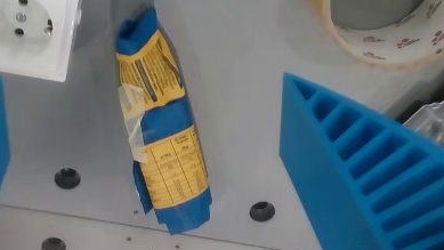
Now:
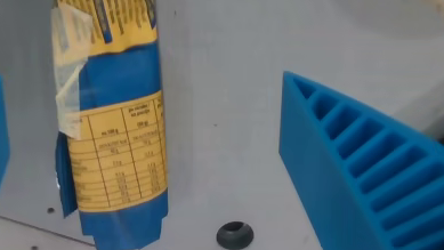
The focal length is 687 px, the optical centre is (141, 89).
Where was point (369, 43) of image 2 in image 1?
[324, 72]
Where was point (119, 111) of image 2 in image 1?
[169, 141]
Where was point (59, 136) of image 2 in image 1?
[134, 163]
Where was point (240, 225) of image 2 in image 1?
[265, 204]
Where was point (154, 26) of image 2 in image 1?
[182, 86]
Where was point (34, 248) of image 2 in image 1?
[129, 239]
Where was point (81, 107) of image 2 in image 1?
[145, 143]
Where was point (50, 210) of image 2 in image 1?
[135, 212]
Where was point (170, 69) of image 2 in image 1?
[198, 108]
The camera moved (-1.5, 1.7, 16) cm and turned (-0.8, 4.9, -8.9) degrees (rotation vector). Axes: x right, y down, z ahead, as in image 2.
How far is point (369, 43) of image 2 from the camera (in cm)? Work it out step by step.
Same point in image 1: (324, 72)
Lens distortion: small
With the camera's turn undone = (324, 72) rotated by (0.8, -4.9, 8.9) degrees = (264, 86)
Shift in x = 264 − 369 = -105 px
Pixels from centre = 264 − 141 = 123 px
Depth = (focal length × move right − pixels from centre × move ahead) / shift = (687 × (-1.5) − 123 × 16) / (-105) = (-1030.5 − 1968) / (-105) = -2998.5 / (-105) = 28.6 cm
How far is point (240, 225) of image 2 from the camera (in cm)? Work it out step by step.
Same point in image 1: (265, 204)
Lens distortion: small
With the camera's turn undone = (265, 204) rotated by (0.8, -4.9, 8.9) degrees = (187, 206)
Shift in x = 187 − 240 = -53 px
Pixels from centre = 187 − 141 = 46 px
Depth = (focal length × move right − pixels from centre × move ahead) / shift = (687 × (-1.5) − 46 × 16) / (-53) = (-1030.5 − 736) / (-53) = -1766.5 / (-53) = 33.3 cm
